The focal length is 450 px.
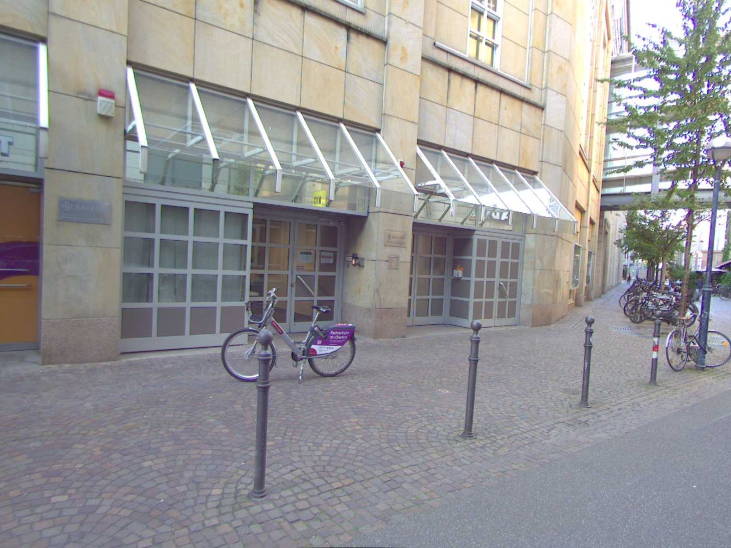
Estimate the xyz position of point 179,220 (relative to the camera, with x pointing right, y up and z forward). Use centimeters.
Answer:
(-288, 79, 689)

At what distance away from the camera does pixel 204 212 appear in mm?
7078

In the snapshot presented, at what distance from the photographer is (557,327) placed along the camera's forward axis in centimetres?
1158

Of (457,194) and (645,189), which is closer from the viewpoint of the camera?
(457,194)

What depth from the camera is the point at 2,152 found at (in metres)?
5.41

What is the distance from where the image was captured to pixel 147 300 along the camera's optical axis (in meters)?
6.50

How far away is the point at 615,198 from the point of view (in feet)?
79.2

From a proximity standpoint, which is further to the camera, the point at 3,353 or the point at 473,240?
the point at 473,240

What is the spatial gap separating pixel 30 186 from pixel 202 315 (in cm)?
288

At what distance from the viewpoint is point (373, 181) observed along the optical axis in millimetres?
7185

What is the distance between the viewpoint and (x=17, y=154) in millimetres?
5455

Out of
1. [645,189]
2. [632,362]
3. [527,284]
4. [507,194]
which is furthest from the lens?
[645,189]

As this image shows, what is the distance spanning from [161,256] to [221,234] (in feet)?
3.28

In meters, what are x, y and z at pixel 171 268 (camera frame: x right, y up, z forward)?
(-2.92, 0.09, 6.71)

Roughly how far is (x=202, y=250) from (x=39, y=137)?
8.32ft

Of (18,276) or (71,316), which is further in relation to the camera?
(18,276)

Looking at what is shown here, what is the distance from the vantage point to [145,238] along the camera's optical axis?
6.54m

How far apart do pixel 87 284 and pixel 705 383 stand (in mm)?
8964

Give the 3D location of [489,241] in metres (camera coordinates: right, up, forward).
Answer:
(3.10, 0.78, 11.25)

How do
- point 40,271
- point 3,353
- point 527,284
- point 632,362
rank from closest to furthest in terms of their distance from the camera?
point 40,271
point 3,353
point 632,362
point 527,284

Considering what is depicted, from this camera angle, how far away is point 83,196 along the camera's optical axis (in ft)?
18.5

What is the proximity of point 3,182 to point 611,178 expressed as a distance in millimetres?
26109

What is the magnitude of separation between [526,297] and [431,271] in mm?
2659
